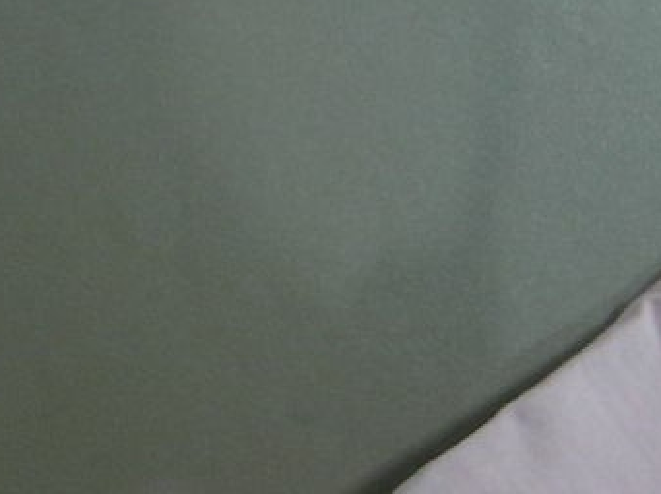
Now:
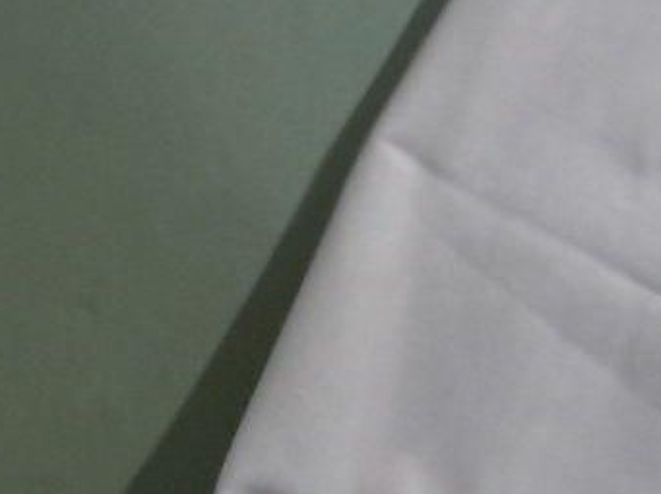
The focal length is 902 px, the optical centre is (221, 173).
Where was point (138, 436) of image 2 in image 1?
out of view
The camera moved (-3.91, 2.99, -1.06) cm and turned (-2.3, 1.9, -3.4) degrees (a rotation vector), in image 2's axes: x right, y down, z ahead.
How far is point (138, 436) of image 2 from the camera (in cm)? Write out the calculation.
Same point in image 1: out of view, so can't triangulate
Depth by eye: about 17.1 cm
